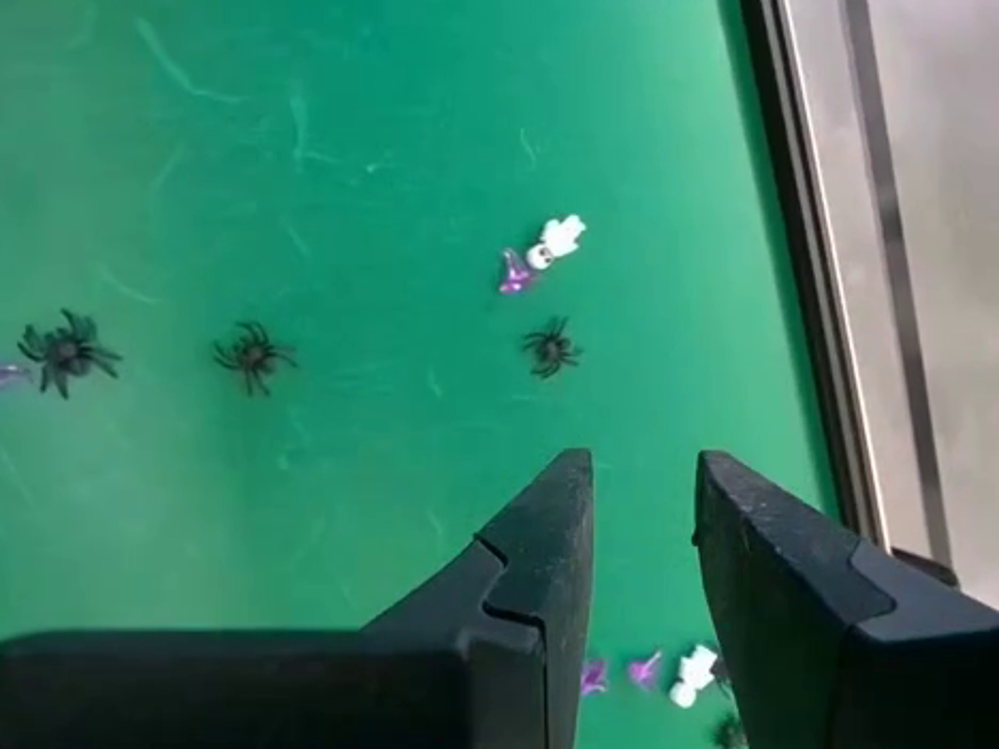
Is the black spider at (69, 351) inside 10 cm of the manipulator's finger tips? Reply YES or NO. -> NO.
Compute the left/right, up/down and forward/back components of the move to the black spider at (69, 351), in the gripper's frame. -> Left: 22.2 cm / down: 3.4 cm / forward: 16.6 cm.
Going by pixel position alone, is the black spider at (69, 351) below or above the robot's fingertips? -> Above.
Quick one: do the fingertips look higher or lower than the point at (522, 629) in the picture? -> Higher.
